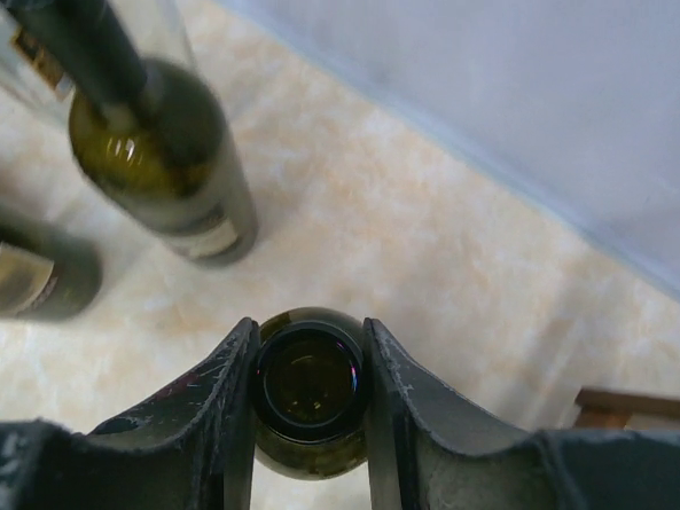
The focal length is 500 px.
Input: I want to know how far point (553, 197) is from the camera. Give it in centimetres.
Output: 44.1
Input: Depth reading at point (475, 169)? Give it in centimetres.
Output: 44.5
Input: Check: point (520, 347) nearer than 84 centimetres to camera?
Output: Yes
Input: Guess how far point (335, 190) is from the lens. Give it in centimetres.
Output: 43.0
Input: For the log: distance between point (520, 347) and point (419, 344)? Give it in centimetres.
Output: 8.5
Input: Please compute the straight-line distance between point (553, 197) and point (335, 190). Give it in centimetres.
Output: 19.3
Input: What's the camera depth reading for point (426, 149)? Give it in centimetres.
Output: 44.5
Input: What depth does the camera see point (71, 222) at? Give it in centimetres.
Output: 40.7
